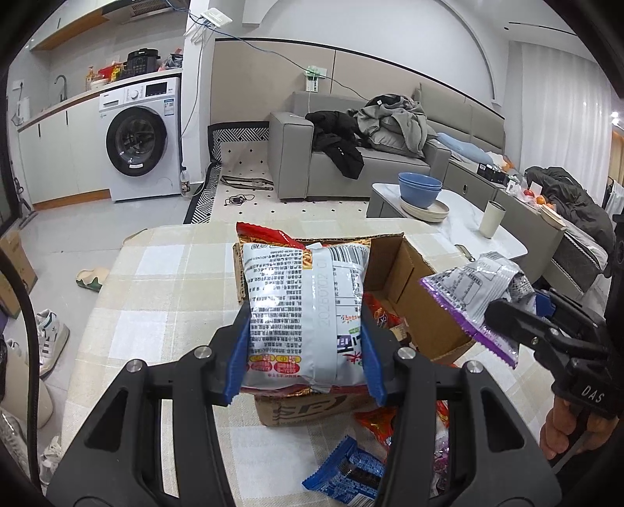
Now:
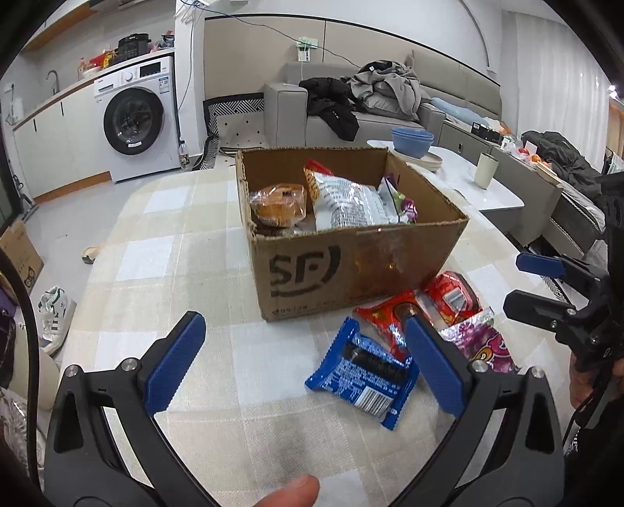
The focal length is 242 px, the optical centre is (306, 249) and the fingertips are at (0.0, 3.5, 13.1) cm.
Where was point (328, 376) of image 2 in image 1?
[324, 484]
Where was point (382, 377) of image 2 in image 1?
[373, 487]
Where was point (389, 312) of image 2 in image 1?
[388, 423]
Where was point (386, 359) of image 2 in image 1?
[379, 475]
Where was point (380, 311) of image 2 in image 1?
[379, 421]
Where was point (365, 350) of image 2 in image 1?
[360, 469]
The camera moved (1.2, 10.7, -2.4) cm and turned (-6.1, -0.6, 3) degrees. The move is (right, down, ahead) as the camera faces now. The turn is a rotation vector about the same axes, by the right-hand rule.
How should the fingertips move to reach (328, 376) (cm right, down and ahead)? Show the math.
Match in image 1: (324, 484)
Lens distortion: too large to triangulate
Depth ~ 22.6 cm
Right of the camera ~ 2.3 cm
Down from the camera ~ 13.3 cm
Offset = (right, down, depth) - fingertips = (2.3, 13.3, 22.6) - (0.0, 3.5, 13.1) = (2.3, 9.8, 9.5) cm
Between the fingers? no
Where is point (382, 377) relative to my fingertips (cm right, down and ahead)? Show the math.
Match in image 1: (373, 487)
Lens distortion: too large to triangulate
Depth ~ 21.4 cm
Right of the camera ~ 7.8 cm
Down from the camera ~ 13.1 cm
Offset = (right, down, depth) - fingertips = (7.8, 13.1, 21.4) - (0.0, 3.5, 13.1) = (7.8, 9.6, 8.3) cm
Between the fingers? no
